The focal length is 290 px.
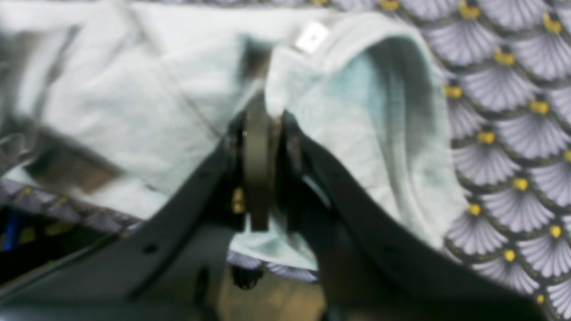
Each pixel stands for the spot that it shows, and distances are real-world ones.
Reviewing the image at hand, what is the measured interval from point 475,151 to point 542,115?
35mm

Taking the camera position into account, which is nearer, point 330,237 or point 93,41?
point 330,237

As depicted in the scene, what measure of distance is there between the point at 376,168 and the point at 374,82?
0.142 ft

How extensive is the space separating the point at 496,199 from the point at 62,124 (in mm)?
258

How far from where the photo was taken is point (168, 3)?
178 mm

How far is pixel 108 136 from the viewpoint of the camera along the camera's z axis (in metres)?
0.17

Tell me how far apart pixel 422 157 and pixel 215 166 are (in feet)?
0.39

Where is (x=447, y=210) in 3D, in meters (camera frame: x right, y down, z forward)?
(0.089, 0.027, 0.163)

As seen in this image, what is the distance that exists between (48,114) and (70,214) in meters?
0.09

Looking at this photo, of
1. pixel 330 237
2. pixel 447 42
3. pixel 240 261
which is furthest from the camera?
pixel 240 261

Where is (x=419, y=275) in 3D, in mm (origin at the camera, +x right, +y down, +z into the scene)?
(24, 21, 53)

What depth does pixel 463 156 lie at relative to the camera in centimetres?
16.0

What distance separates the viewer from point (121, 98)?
16.1 cm

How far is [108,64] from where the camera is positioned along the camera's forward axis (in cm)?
16.5

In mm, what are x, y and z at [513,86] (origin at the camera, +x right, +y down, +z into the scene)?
(117, -38, 150)

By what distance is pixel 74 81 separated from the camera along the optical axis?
0.17 metres

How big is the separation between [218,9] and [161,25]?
0.116 feet

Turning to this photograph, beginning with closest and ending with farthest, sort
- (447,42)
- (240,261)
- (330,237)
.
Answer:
(330,237) < (447,42) < (240,261)

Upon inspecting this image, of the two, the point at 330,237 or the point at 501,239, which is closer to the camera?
the point at 330,237

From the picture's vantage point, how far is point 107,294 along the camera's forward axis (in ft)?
0.15

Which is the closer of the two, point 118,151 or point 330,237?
point 330,237

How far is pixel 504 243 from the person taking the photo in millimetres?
163

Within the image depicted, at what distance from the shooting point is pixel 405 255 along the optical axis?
5.8 centimetres
